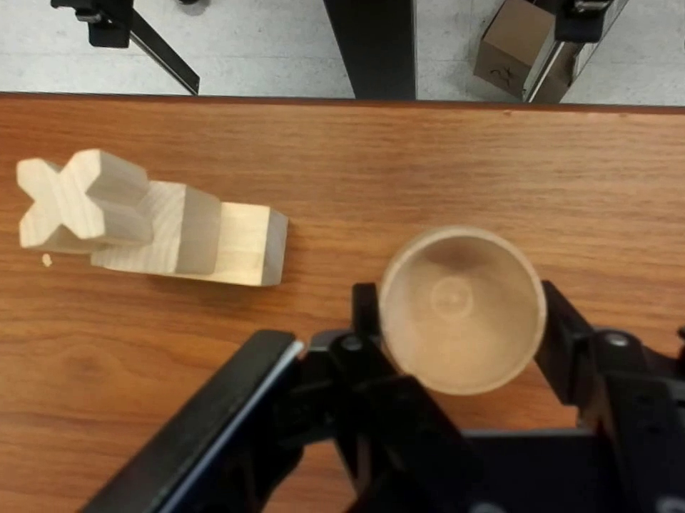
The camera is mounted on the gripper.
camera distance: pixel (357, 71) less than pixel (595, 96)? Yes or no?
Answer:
Yes
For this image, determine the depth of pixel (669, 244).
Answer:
Depth: 20.0 cm.
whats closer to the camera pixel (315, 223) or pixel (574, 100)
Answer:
Pixel (315, 223) is the nearer one.
